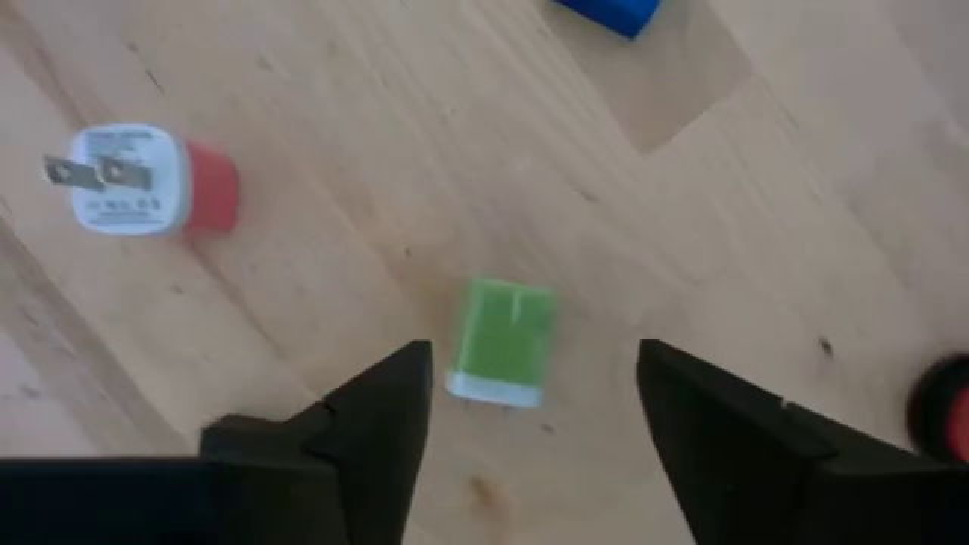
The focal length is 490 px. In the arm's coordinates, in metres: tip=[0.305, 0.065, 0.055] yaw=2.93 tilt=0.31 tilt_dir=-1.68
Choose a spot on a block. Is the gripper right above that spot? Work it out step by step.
Block: at (495, 376)
Where the gripper would land: (527, 329)
Gap right in the picture ≈ -0.008 m
Gap up in the picture ≈ -0.014 m
Picture right, in the arm's axes = (cos(yaw), sin(yaw)) = (cos(2.93), sin(2.93)) = (-0.978, 0.210)
Picture up, in the arm's axes = (-sin(yaw), cos(yaw)) = (-0.210, -0.978)
Move = gap right · picture right + gap up · picture up = -0.008 · (-0.978, 0.210) + (-0.014) · (-0.210, -0.978) = (0.011, 0.012) m
Target = tip + move = (0.305, 0.065) + (0.011, 0.012) = (0.316, 0.077) m
Distance to move = √(0.011² + 0.012²) = 0.016 m
Lined up (within 0.02 m)? 0.016 < 0.02, so yes
